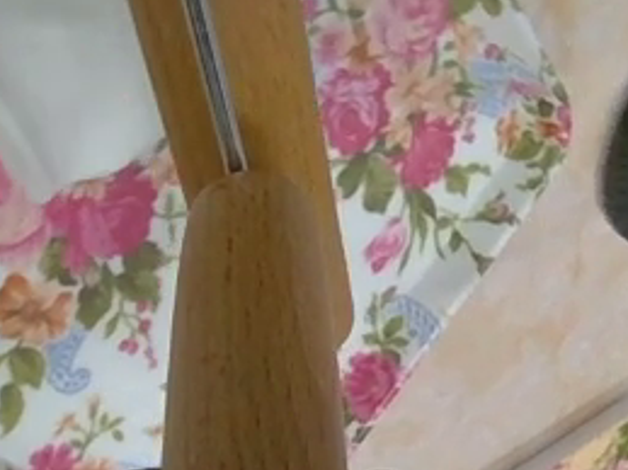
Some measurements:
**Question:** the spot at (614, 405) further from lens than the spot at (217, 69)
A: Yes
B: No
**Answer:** A

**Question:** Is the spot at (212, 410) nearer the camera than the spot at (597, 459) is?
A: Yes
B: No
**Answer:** A

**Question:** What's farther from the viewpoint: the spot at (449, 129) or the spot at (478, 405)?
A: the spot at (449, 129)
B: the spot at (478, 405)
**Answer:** B

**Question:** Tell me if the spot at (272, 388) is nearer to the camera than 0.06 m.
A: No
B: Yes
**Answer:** A

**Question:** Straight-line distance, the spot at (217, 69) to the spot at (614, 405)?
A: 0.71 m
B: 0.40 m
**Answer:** B

